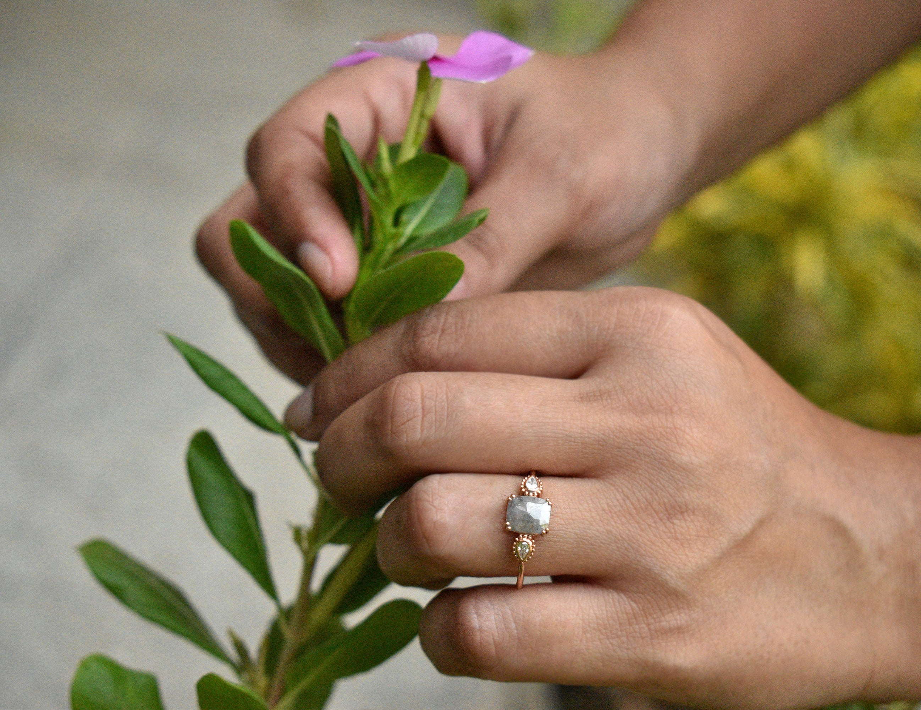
So how far away from us is the green leaf located at (227, 508) in this picture? Reply in plain English. -> Seen from the camera, the green leaf located at (227, 508) lies at a depth of 0.229 m.
So how far away from us is the surface at (227, 490) in this picture? Reply in plain English. -> Seen from the camera, the surface at (227, 490) lies at a depth of 0.230 m.
So how far away from us is the rose gold ring in this picture? Reply in plain English. -> Seen from the camera, the rose gold ring lies at a depth of 0.195 m.
So how far away from us is the pink flower in this picture? Reply in plain English. -> Seen from the camera, the pink flower lies at a depth of 0.203 m.
So how far away from us is the surface at (397, 104) in this picture? Reply in plain English. -> Seen from the camera, the surface at (397, 104) lies at a depth of 0.274 m.
So how far away from us is the surface at (492, 506) in this picture? Reply in plain English. -> Seen from the camera, the surface at (492, 506) lies at a depth of 0.199 m.
What is the distance between the camera and the surface at (626, 592)? Reply in plain English. -> The surface at (626, 592) sits 0.201 m from the camera.
Please estimate how far the rose gold ring located at (527, 519) lies from the pink flower located at (458, 66). Reply in plain English. -> From the rose gold ring located at (527, 519) to the pink flower located at (458, 66) it is 0.074 m.
